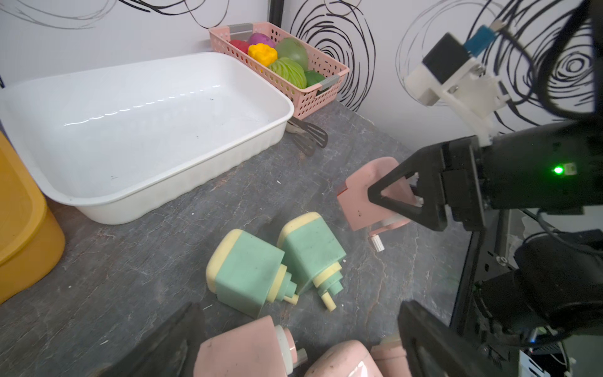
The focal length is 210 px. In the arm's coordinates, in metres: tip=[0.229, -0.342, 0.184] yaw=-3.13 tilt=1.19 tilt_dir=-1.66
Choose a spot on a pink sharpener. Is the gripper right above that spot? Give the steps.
Pink sharpener: pixel (241, 352)
Going straight down, the gripper lands at: (269, 342)
Offset right in the image ≈ -0.021 m
Offset up in the image ≈ -0.007 m
Image right, in the arm's axes = (cos(yaw), sin(yaw)) = (cos(-3.13), sin(-3.13)) = (-1.000, -0.012)
Image up, in the arm's axes = (-sin(yaw), cos(yaw)) = (0.012, -1.000)
Move = offset right * image right + offset up * image up = -0.021 * (-1.000, -0.012) + (-0.007) * (0.012, -1.000) = (0.021, 0.007) m
New position = tip + move = (0.229, -0.342) + (0.021, 0.007) = (0.250, -0.335) m
Length of the move = sqrt(0.021^2 + 0.007^2) = 0.022 m
Lined up (within 0.02 m)? 0.022 >= 0.02, so no
